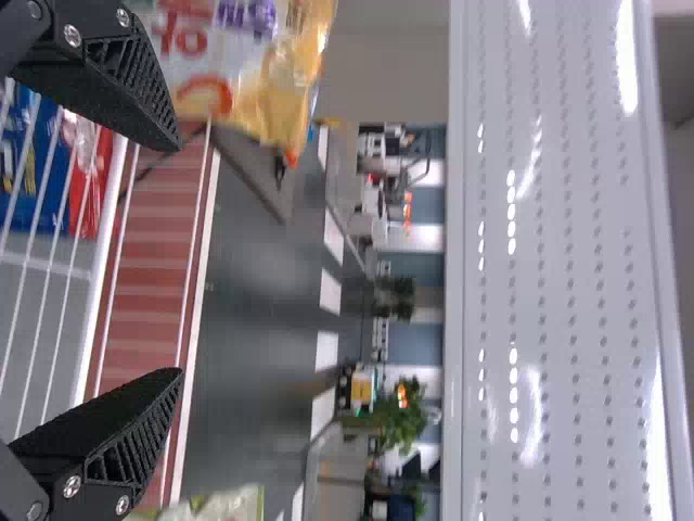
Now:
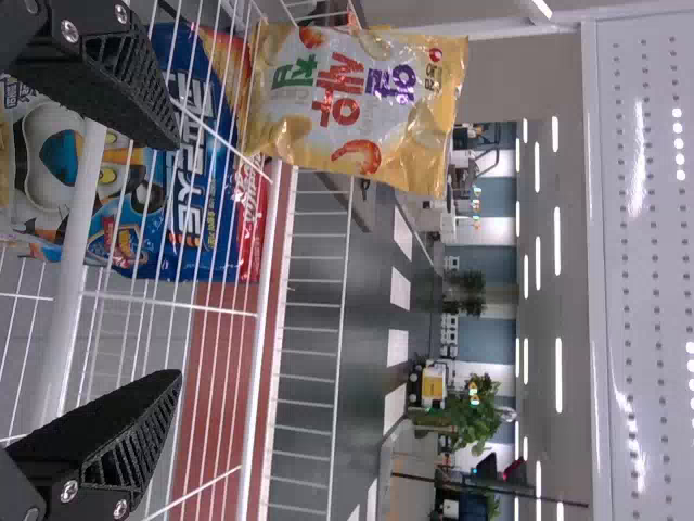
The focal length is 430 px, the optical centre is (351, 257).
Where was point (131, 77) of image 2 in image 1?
on the gripper
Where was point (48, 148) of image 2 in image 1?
out of view
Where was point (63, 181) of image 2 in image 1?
out of view
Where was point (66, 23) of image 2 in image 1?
on the gripper
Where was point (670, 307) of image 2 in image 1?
[523, 261]
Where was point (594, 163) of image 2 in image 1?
[457, 115]
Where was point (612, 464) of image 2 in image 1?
[462, 424]
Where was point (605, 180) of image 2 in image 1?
[467, 133]
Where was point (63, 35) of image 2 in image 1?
on the gripper
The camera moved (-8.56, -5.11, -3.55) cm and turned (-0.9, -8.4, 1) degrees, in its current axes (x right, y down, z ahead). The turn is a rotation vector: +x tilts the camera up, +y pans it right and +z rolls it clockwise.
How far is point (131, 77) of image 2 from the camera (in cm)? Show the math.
In image 1: it moves with the camera, so can't triangulate
Depth: about 11.3 cm
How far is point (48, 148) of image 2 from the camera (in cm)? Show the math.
In image 1: out of view, so can't triangulate
Depth: about 42.0 cm
